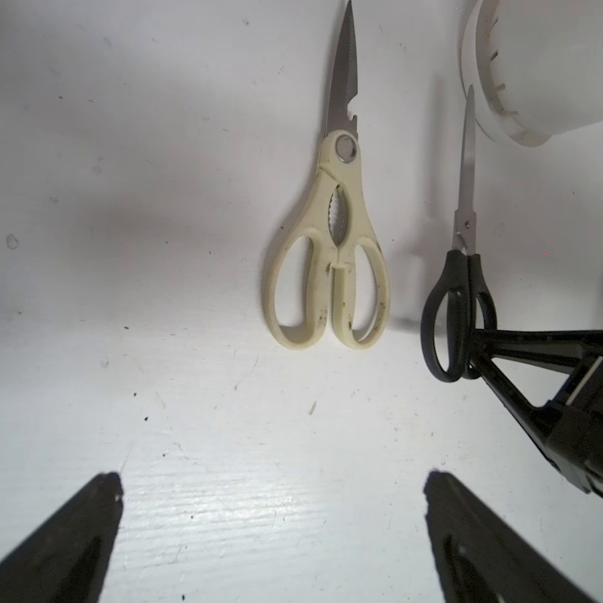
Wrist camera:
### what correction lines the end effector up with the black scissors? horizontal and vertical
10.2 centimeters right, then 0.8 centimeters up

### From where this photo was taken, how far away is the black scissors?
~18.8 centimeters

